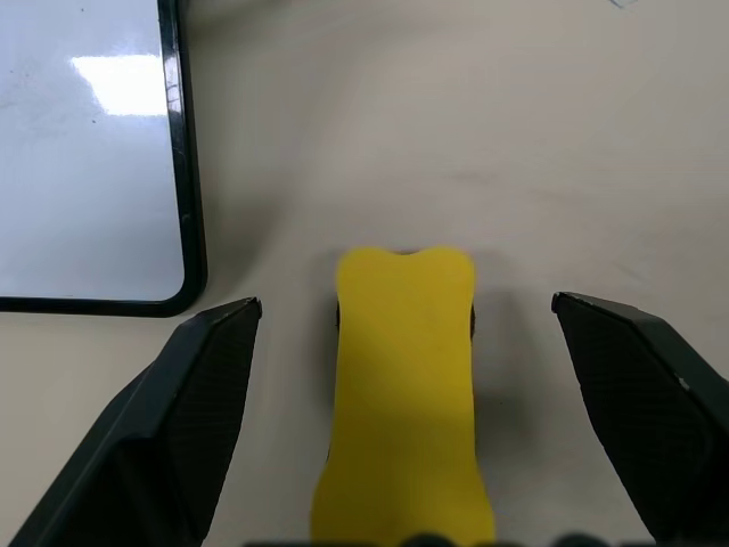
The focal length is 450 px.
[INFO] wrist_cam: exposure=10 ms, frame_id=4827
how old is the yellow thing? Can't tell its age from a photo.
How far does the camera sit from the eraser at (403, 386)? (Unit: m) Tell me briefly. Roughly 0.095 m.
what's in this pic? A yellow object with a narrowed middle sits on a beige surface between two black gripper fingers, with part of a black-framed, glossy pale panel at the upper left.
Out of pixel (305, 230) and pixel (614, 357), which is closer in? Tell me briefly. pixel (614, 357)
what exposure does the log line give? The exposure is 10 ms.
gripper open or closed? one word Open
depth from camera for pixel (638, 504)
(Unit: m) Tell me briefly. Pixel (638, 504) sits about 0.074 m away.
